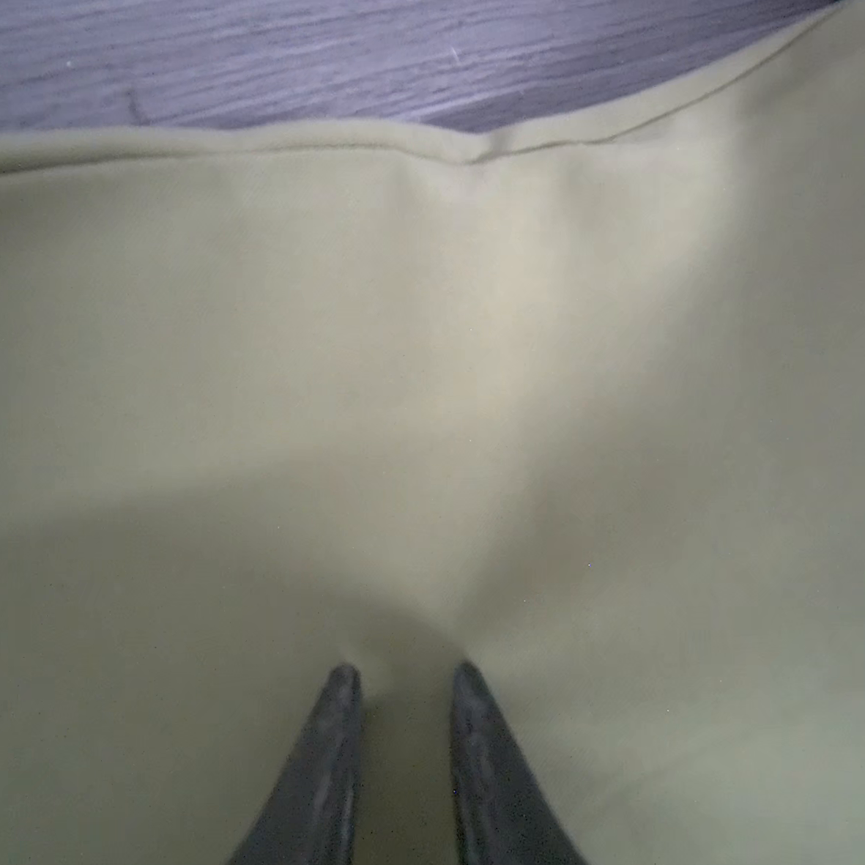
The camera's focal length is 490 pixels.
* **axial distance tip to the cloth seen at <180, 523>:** 1.4 centimeters
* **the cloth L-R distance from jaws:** Left 4.1 centimeters
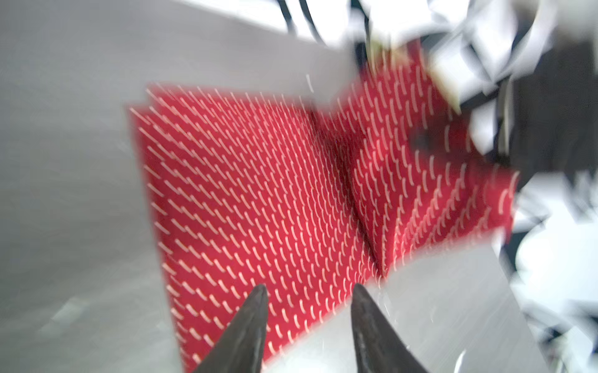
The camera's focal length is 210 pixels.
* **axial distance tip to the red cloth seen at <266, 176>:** 16.4 centimeters
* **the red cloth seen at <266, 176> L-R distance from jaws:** Left 4.4 centimeters
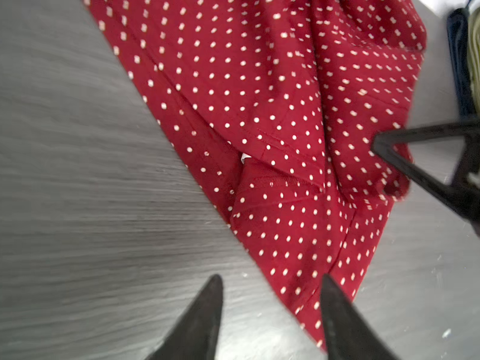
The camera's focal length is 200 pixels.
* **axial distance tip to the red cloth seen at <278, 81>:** 11.9 centimeters
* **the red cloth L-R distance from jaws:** Right 1.1 centimeters
